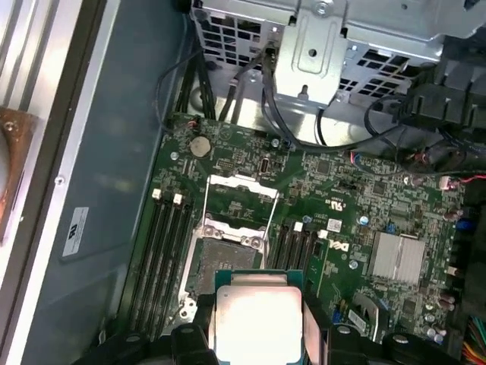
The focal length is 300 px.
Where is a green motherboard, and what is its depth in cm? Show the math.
Pixel: (368, 237)
Edge pixels: (140, 219), (442, 290)
Span in the image = sqrt((442 - 140)**2 + (290 - 219)**2) = 310 px
True span ~ 30.1 cm
Distance from the camera = focal length * true span / span in the image = 300 * 30.1 / 310 = 29.1 cm
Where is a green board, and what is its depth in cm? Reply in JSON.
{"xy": [324, 193], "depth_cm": 29.6}
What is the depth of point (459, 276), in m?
0.278
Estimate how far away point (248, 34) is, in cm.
25.0
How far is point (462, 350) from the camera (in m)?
0.268
